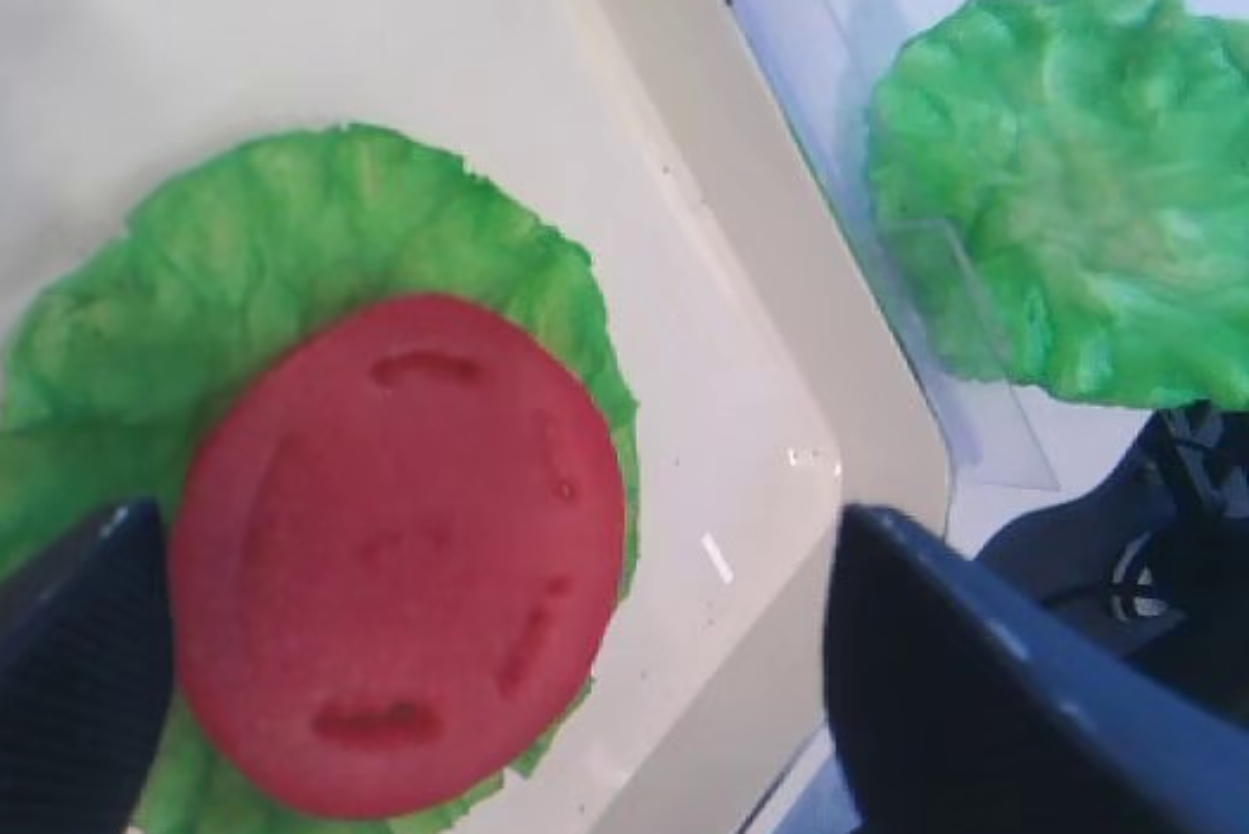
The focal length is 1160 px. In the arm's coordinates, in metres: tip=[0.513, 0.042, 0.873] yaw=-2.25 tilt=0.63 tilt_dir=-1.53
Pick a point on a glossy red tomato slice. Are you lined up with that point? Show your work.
Glossy red tomato slice: pixel (402, 533)
Going straight down, the gripper lands at: (315, 483)
Offset right in the image ≈ 0.013 m
Offset up in the image ≈ -0.009 m
Image right, in the arm's axes = (cos(yaw), sin(yaw)) = (cos(-2.25), sin(-2.25)) = (-0.628, -0.778)
Image up, in the arm's axes = (-sin(yaw), cos(yaw)) = (0.778, -0.628)
Move = offset right × image right + offset up × image up = 0.013 × (-0.628, -0.778) + (-0.009) × (0.778, -0.628) = (-0.015, -0.004) m
New position = tip + move = (0.513, 0.042) + (-0.015, -0.004) = (0.498, 0.038) m
Distance to move = √((-0.015)² + (-0.004)²) = 0.016 m
Lined up (within 0.02 m)? 0.016 < 0.02, so yes
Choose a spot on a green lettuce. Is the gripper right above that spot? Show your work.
Green lettuce: pixel (1067, 124)
Going straight down, the gripper lands at: (315, 483)
Offset right in the image ≈ 0.178 m
Offset up in the image ≈ 0.064 m
Image right, in the arm's axes = (cos(yaw), sin(yaw)) = (cos(-2.25), sin(-2.25)) = (-0.628, -0.778)
Image up, in the arm's axes = (-sin(yaw), cos(yaw)) = (0.778, -0.628)
Move = offset right × image right + offset up × image up = 0.178 × (-0.628, -0.778) + 0.064 × (0.778, -0.628) = (-0.062, -0.179) m
New position = tip + move = (0.513, 0.042) + (-0.062, -0.179) = (0.451, -0.137) m
Distance to move = √((-0.062)² + (-0.179)²) = 0.189 m
Lined up (within 0.02 m)? 0.189 ≥ 0.02, so no
